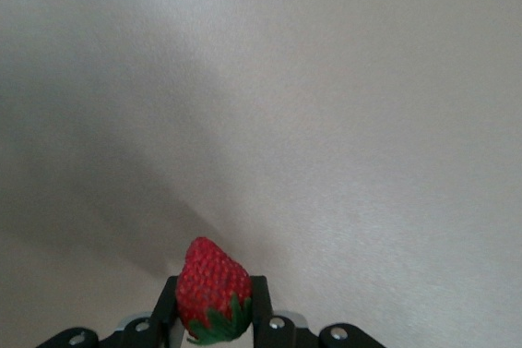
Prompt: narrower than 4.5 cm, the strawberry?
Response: yes

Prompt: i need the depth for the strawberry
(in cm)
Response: 13

